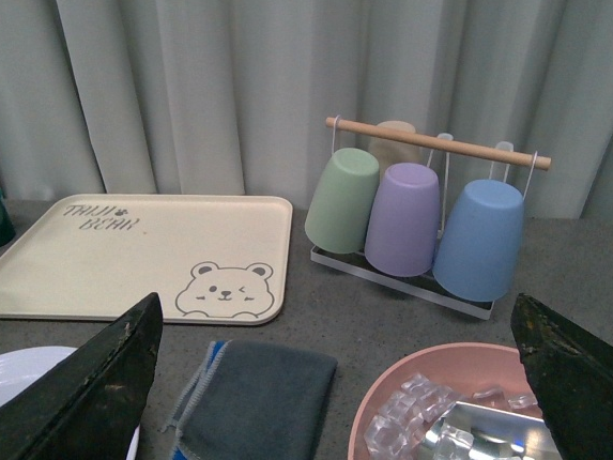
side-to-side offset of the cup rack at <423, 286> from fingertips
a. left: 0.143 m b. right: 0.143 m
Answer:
b
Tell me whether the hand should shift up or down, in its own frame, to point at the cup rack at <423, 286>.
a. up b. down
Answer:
b
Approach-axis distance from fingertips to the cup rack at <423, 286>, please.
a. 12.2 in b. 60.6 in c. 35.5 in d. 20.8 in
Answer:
a
